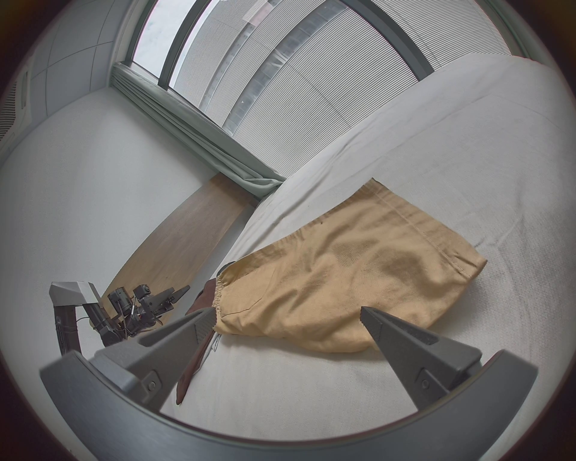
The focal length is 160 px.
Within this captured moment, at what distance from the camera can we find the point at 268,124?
1.014 m

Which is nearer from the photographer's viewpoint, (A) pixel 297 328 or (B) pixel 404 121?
(A) pixel 297 328

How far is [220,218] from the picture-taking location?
1.139m

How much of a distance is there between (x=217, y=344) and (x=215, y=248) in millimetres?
791

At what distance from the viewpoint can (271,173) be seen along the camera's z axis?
120.5cm

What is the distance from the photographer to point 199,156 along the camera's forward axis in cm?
117.1

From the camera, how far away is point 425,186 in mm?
174

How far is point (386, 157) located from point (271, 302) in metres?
0.384

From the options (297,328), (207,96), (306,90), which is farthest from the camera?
(207,96)

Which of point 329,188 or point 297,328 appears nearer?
point 297,328

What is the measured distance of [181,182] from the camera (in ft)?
3.458

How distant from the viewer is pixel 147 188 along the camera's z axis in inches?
33.81

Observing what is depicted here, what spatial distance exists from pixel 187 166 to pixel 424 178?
148.6 centimetres

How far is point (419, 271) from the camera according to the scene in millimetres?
110

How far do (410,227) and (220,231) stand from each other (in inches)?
45.00

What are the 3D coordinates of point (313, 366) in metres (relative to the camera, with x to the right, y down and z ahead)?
(0.031, 0.152, 0.140)

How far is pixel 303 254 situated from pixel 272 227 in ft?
1.071

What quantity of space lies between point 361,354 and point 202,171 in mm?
1494

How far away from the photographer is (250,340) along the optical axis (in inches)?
9.76

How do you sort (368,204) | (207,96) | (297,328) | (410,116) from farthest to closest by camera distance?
(207,96), (410,116), (368,204), (297,328)

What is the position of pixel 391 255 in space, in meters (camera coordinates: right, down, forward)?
(0.112, 0.025, 0.146)

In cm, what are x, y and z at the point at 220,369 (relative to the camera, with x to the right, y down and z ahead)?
(-13.8, 29.0, 24.3)

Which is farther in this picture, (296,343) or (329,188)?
(329,188)
